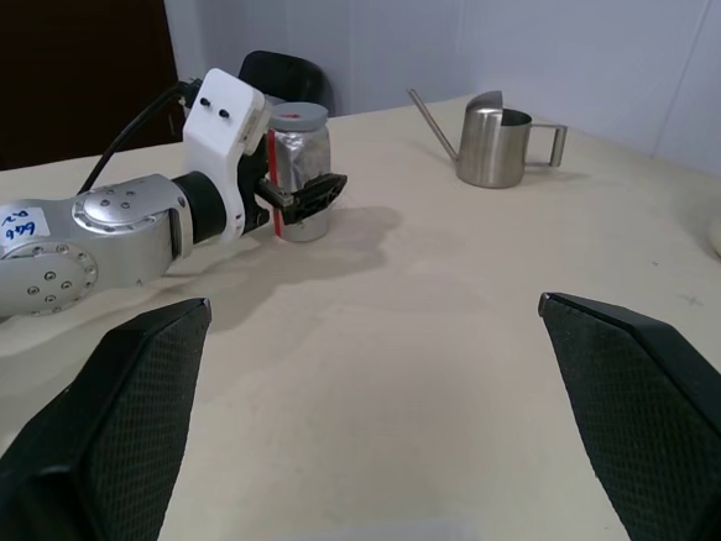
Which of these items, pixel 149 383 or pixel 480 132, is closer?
pixel 149 383

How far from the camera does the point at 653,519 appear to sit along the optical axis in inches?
2.76

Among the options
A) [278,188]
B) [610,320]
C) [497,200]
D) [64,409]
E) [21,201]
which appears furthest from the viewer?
[497,200]

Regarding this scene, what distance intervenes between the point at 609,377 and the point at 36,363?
1.082 ft

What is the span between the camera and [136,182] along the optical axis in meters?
0.31

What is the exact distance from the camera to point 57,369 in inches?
11.62

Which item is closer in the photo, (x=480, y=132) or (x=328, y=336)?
(x=328, y=336)

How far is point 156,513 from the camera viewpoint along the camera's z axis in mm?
71

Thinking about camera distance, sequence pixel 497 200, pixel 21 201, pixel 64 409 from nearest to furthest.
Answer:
pixel 64 409 → pixel 21 201 → pixel 497 200

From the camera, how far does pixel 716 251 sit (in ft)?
1.43

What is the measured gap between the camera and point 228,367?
304 mm

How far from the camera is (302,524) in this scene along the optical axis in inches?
8.79

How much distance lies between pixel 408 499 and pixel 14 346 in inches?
10.57

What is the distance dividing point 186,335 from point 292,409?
8.07 inches

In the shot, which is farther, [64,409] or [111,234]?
[111,234]

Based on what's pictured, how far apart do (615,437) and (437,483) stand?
7.12 inches

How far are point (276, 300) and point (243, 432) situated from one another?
0.391 ft

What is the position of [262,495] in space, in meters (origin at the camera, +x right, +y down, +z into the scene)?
(-0.047, 0.109, 0.234)

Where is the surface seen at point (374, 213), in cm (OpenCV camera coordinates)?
(1.3, -5.8, 49.2)

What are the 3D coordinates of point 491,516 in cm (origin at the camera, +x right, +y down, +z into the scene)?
(6.0, 11.4, 22.8)

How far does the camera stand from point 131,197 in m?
0.29

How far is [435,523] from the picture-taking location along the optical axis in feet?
0.74

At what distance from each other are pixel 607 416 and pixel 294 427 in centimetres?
21.1
